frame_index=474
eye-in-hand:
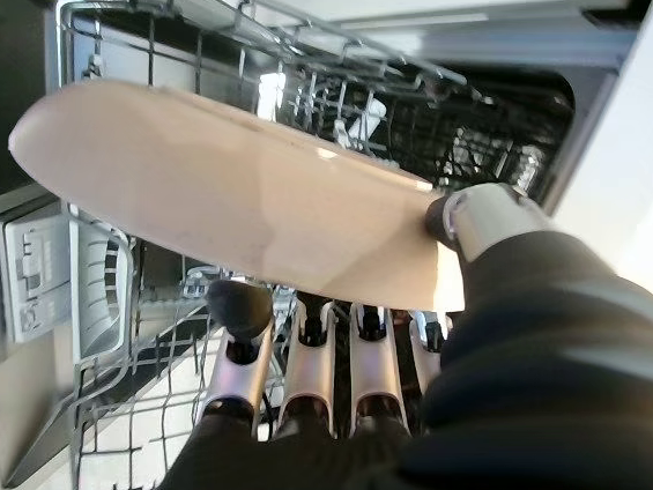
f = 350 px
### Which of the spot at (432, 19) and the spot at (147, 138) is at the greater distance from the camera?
the spot at (432, 19)

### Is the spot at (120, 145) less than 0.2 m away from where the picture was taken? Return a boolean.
true

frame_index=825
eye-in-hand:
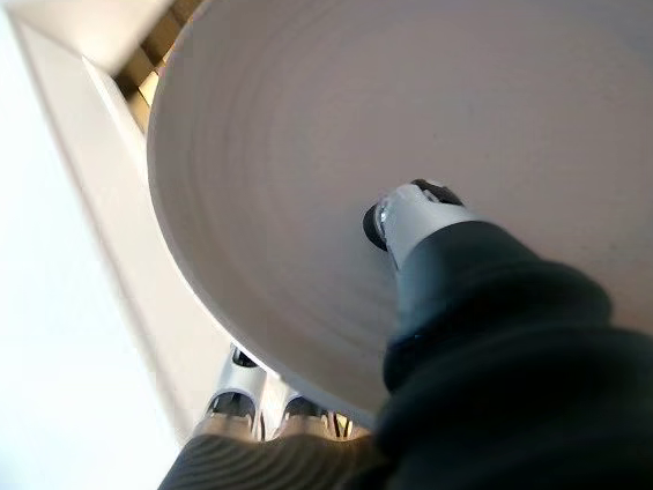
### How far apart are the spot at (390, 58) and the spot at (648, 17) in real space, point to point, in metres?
0.095 m

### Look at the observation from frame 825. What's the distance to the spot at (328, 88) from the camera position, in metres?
0.143 m

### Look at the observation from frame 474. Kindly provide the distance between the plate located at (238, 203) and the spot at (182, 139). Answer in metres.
0.025 m

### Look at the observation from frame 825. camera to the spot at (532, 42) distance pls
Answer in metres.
0.138 m

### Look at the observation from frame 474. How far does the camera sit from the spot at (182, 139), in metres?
0.105 m

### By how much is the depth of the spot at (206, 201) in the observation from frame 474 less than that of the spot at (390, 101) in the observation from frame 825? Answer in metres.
0.037 m

